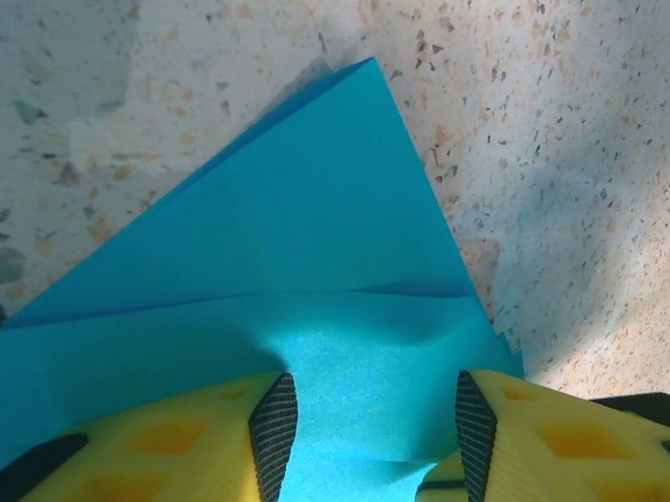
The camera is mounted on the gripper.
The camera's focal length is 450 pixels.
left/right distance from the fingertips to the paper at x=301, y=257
Close to 1.3 centimetres left.
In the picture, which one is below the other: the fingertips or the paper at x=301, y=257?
In the picture, the fingertips are below the paper at x=301, y=257.
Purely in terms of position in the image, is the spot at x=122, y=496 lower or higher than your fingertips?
In the image, the spot at x=122, y=496 appears lower than the fingertips.
